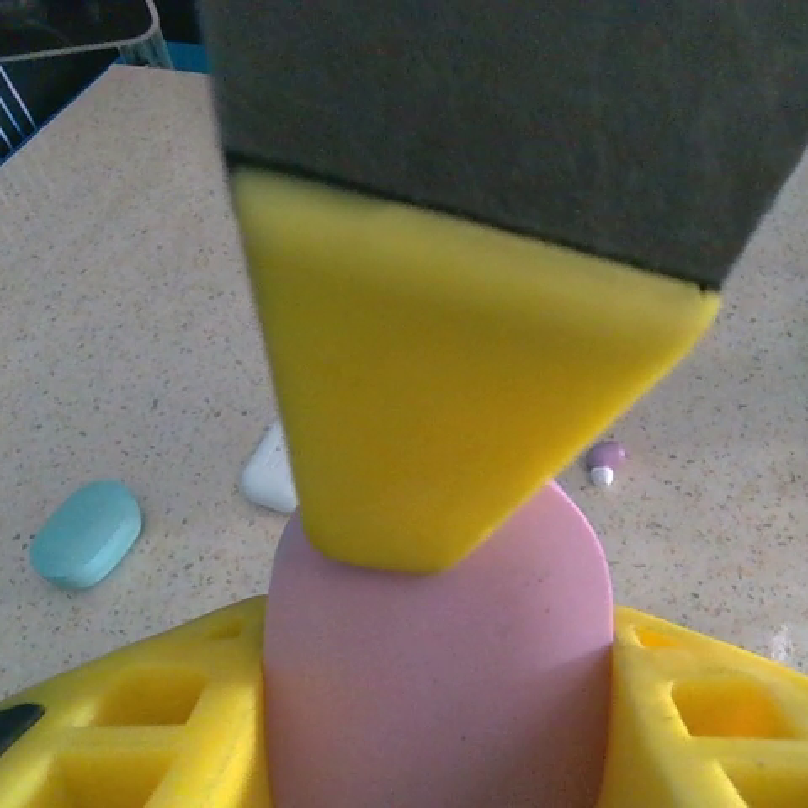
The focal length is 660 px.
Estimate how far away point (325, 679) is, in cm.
6.8
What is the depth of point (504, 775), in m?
0.07
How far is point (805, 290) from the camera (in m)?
0.45
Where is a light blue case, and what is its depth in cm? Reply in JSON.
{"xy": [91, 531], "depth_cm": 34.4}
